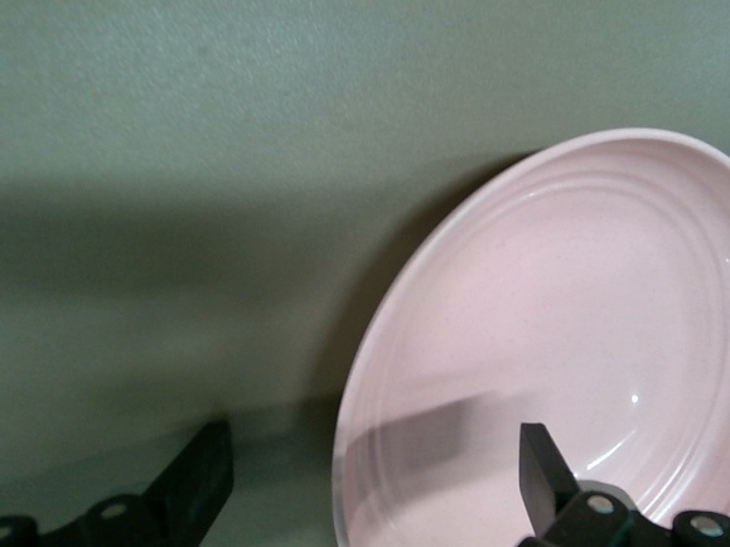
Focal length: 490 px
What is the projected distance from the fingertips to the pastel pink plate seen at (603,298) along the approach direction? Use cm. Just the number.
2.7
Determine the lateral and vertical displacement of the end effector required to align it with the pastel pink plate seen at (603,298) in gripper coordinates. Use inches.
right by 3.4; up by 1.6
